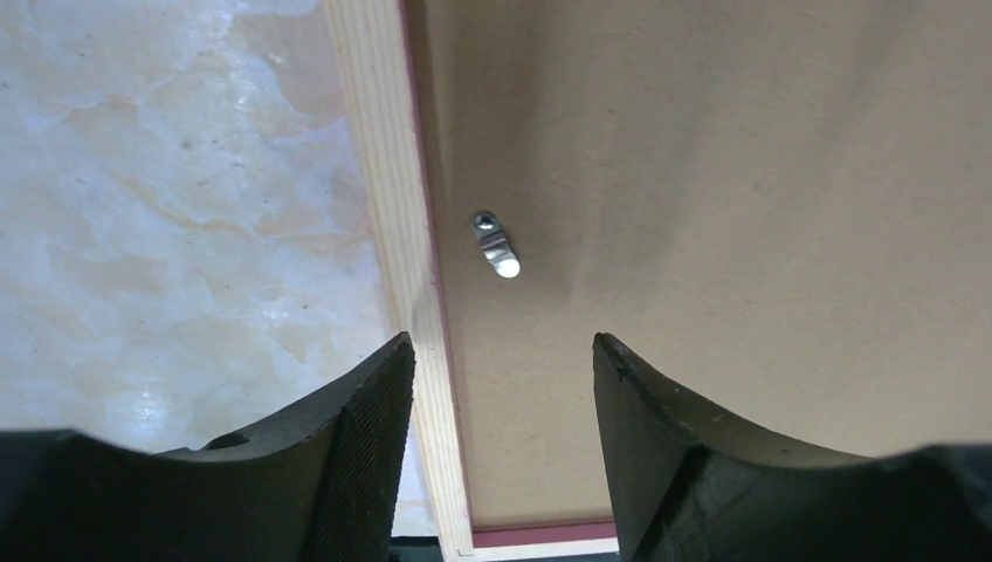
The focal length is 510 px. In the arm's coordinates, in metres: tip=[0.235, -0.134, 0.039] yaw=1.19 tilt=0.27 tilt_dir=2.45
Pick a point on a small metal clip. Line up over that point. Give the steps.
Small metal clip: at (487, 227)
Spot straight below the gripper: (497, 289)
Gap right in the image ~ -0.003 m
Gap up in the image ~ 0.025 m
Image right, in the arm's axes = (cos(yaw), sin(yaw)) = (cos(1.19), sin(1.19)) = (0.372, 0.928)
Image up, in the arm's axes = (-sin(yaw), cos(yaw)) = (-0.928, 0.372)
Move = gap right * image right + gap up * image up = -0.003 * (0.372, 0.928) + 0.025 * (-0.928, 0.372) = (-0.024, 0.007) m
Goal = tip + move = (0.235, -0.134) + (-0.024, 0.007) = (0.211, -0.127) m
Length of the move = sqrt((-0.024)**2 + 0.007**2) = 0.025 m
Lined up before moving (within 0.02 m)? 0.025 >= 0.02, so no
